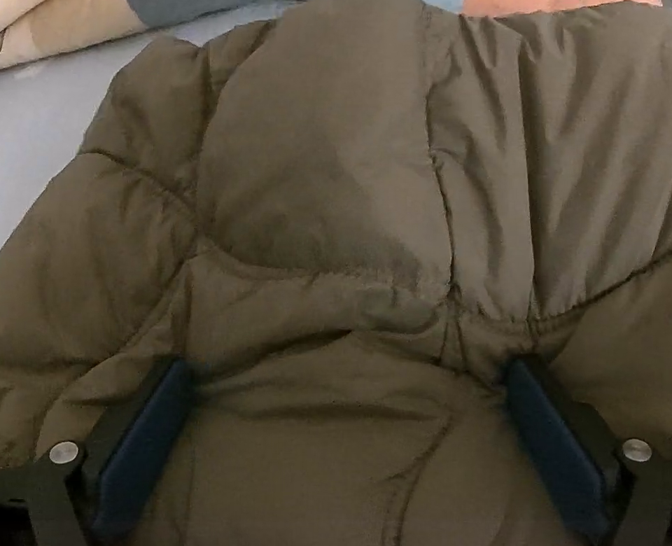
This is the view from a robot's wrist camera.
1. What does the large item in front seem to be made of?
It seems to be made of a smooth, padded synthetic fabric.
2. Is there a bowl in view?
No, there is no bowl in view.
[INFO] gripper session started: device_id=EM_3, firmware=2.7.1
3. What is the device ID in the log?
EM_3
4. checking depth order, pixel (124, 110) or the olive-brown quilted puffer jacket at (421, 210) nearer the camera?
olive-brown quilted puffer jacket at (421, 210)
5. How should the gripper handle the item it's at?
Pinch a fold of the fabric firmly and lift slowly so it doesn't slip or snag.
